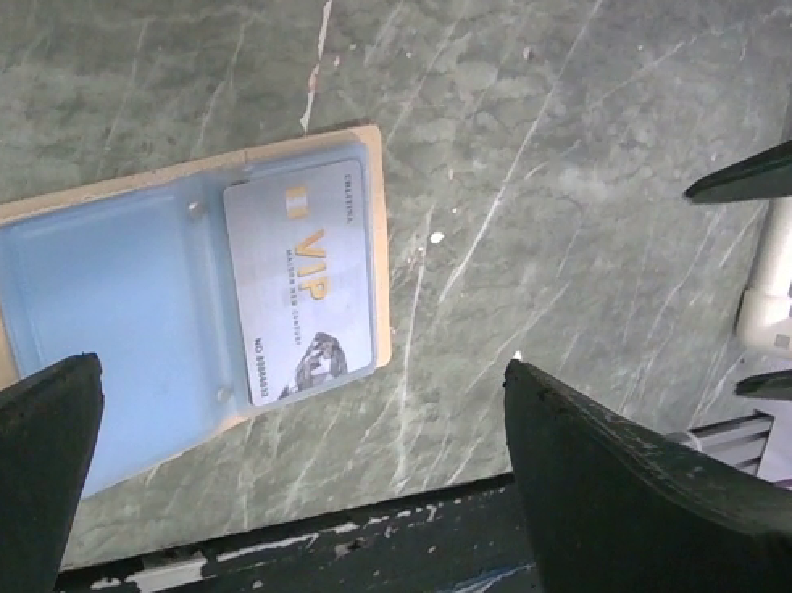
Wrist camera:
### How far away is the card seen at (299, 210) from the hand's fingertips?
About 0.109 m from the card seen at (299, 210).

